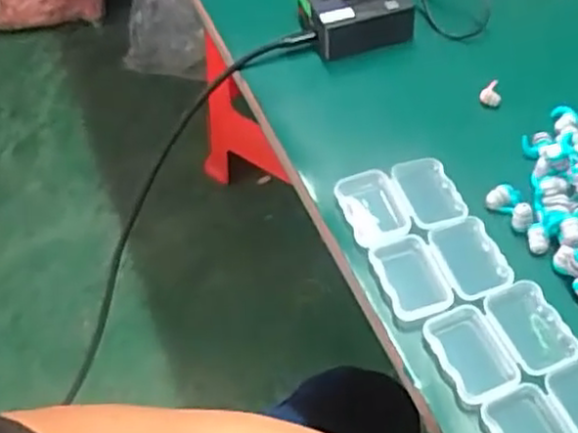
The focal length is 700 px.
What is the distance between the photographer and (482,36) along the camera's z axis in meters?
0.558

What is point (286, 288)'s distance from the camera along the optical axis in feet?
4.211

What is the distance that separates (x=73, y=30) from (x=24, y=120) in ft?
0.953

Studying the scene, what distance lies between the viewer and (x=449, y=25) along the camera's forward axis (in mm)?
565

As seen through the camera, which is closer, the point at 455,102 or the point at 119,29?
the point at 455,102

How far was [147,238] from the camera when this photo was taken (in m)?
1.379

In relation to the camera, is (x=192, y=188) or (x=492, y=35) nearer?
(x=492, y=35)

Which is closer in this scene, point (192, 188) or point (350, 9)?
point (350, 9)

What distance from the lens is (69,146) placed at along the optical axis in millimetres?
1590

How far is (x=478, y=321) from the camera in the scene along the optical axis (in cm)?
39.6

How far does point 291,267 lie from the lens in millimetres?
1303

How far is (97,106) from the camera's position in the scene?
1.681 meters

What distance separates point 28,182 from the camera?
1.542 m

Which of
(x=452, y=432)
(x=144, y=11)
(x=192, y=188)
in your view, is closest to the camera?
(x=452, y=432)

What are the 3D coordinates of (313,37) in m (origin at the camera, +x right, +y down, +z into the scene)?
(0.021, -0.141, 0.554)

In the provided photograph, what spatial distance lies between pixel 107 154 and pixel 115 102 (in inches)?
5.93

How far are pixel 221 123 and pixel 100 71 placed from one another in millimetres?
525

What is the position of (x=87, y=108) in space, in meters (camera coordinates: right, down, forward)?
(-0.458, -0.249, 1.690)

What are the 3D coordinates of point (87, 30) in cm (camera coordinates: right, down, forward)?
(-50.2, -47.1, 185.0)

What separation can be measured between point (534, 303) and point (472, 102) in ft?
0.571

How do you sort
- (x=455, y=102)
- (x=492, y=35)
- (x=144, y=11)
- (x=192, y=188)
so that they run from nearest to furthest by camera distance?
(x=455, y=102)
(x=492, y=35)
(x=192, y=188)
(x=144, y=11)

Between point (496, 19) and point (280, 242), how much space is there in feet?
2.733

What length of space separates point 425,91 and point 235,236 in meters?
0.896
